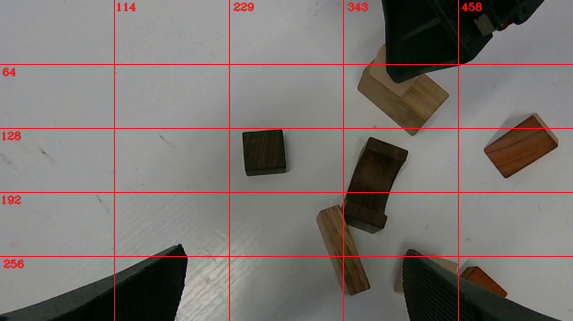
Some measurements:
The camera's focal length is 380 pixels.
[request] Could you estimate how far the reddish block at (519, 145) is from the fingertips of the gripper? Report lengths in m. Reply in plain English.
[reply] That's about 0.227 meters.
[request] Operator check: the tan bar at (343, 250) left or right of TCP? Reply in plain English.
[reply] Right, judging by the image.
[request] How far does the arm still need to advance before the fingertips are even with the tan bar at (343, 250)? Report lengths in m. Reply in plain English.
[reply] Around 0.057 meters forward.
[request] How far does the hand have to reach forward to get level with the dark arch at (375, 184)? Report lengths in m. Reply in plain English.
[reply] Something like 0.110 meters.
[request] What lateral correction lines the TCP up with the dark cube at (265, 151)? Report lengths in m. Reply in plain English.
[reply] 0.026 meters left.
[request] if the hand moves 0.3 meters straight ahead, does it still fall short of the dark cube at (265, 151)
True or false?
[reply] false
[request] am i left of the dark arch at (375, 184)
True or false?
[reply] true
